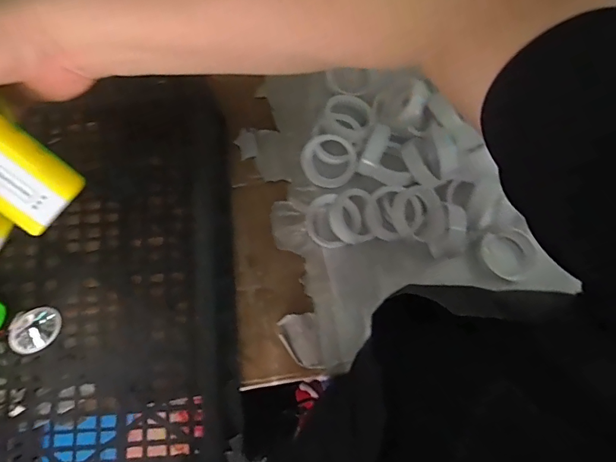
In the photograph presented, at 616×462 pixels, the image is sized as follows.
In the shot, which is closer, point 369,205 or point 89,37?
point 89,37

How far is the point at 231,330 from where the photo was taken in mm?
428

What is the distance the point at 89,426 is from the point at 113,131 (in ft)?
0.951

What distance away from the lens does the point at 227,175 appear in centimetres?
45.0

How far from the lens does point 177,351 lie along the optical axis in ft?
1.372

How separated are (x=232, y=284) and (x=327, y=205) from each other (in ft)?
0.409

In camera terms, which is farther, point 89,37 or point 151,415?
point 151,415

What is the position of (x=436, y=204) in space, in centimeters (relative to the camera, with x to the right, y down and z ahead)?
(12.3, -2.6, 42.9)

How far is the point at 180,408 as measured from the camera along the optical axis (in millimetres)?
408

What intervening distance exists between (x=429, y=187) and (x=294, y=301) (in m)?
0.172

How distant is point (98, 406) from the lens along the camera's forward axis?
1.323 feet

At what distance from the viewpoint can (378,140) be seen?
414 mm

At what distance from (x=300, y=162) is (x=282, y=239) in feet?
0.269

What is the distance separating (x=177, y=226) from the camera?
0.434 meters

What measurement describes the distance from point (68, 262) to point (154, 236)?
0.093m

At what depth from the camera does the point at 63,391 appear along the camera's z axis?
40.2 cm

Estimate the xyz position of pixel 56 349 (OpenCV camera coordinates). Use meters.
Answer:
(-0.243, 0.114, 0.405)

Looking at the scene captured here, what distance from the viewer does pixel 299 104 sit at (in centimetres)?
45.6

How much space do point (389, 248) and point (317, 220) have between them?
0.252ft

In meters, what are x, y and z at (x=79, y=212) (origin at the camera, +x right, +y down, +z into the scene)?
(-0.237, -0.019, 0.430)

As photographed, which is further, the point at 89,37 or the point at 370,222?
the point at 370,222
